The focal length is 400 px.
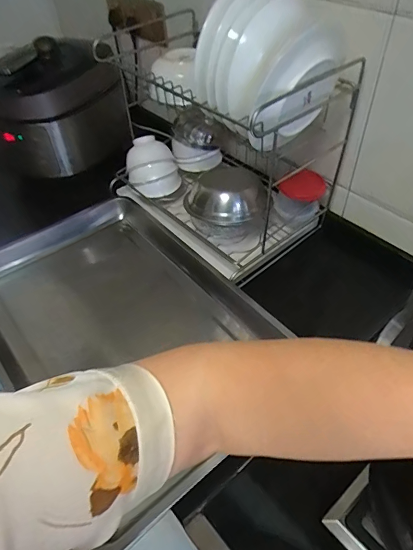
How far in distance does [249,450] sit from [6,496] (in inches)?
5.15

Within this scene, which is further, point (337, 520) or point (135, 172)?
point (135, 172)

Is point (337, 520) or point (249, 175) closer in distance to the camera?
point (337, 520)

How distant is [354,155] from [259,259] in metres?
0.256

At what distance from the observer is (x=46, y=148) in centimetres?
87.5

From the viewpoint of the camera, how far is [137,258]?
907 millimetres

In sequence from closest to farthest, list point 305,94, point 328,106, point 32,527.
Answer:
point 32,527 → point 305,94 → point 328,106

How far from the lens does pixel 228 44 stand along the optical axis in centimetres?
56.0

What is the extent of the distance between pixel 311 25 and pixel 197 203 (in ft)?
1.216

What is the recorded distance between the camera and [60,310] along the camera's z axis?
2.869 feet

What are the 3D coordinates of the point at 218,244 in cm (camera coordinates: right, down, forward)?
(2.3, -6.0, 78.8)

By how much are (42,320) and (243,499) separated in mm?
562

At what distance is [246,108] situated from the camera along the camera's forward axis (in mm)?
561

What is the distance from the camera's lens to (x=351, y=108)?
665 mm

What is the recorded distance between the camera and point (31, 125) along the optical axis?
895 millimetres

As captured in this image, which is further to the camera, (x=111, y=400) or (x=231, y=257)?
(x=231, y=257)

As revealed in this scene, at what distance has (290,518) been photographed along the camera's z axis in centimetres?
55.6

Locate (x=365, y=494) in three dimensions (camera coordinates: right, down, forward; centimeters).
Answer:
(20.4, 28.1, 50.8)

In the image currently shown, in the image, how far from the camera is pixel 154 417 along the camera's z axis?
0.221m

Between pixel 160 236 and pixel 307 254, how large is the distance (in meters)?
0.333

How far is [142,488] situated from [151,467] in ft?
0.037

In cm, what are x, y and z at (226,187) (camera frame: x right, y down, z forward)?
(3.9, -17.1, 78.0)

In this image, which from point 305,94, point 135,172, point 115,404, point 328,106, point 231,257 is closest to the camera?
point 115,404
